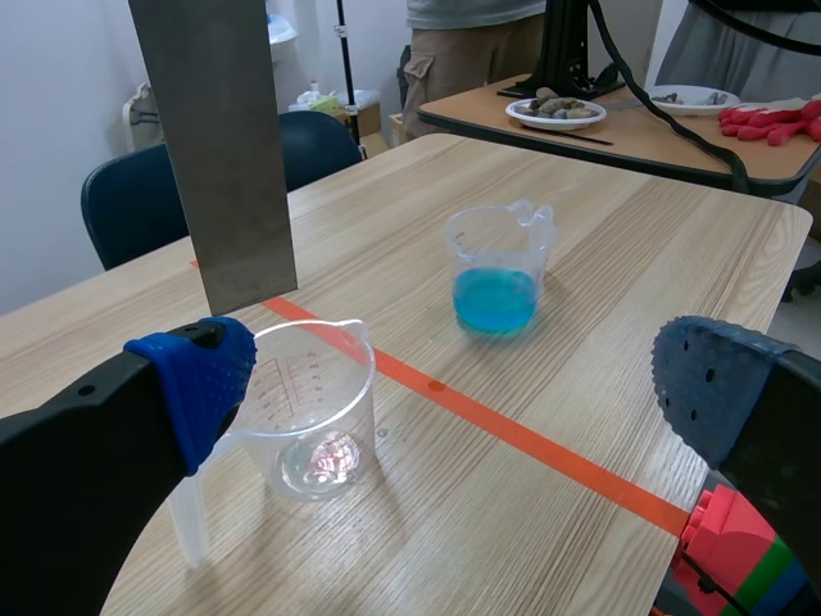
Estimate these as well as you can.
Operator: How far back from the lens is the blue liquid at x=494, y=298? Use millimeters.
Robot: It's roughly 425 mm from the lens.
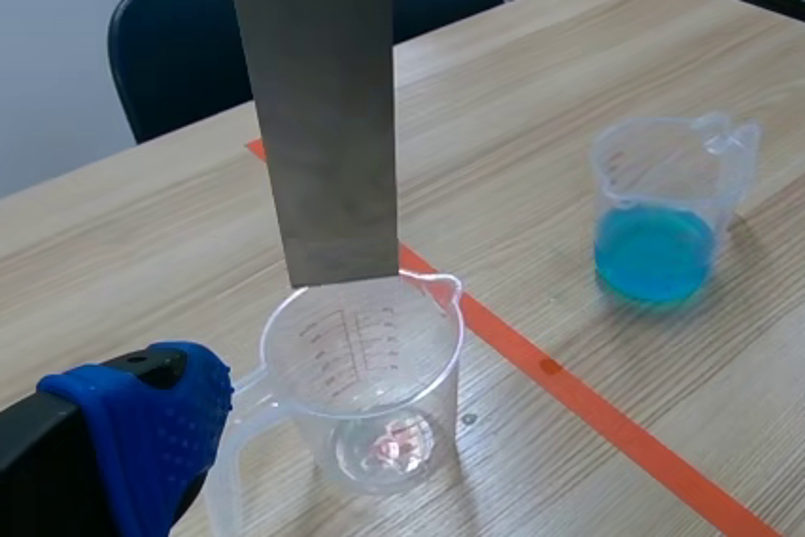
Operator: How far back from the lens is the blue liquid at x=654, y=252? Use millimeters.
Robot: It's roughly 443 mm from the lens.
